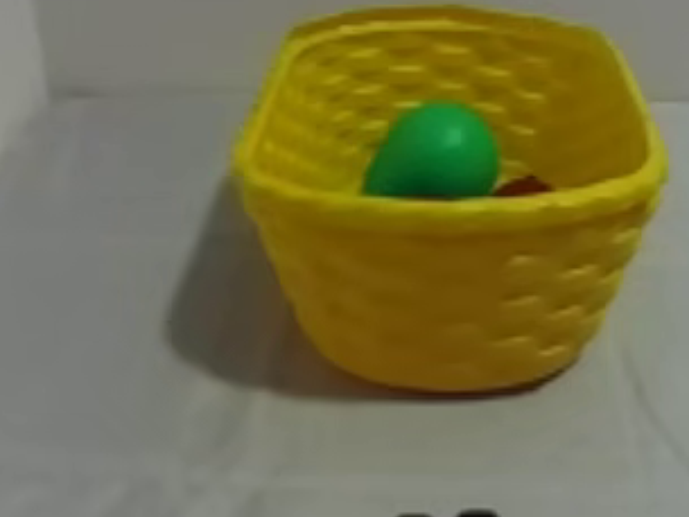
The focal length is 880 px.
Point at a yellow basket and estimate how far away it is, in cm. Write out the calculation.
Position in the image: (448, 292)
Endpoints: (245, 198), (656, 198)
Size in the image = 656 - 245 = 411 px
Physical size ~ 16.4 cm
Distance from the camera = focal length * physical size / size in the image = 880 * 16.4 / 411 = 35.1 cm
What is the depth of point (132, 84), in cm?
68.8
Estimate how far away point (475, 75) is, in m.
0.516
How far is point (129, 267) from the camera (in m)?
0.488
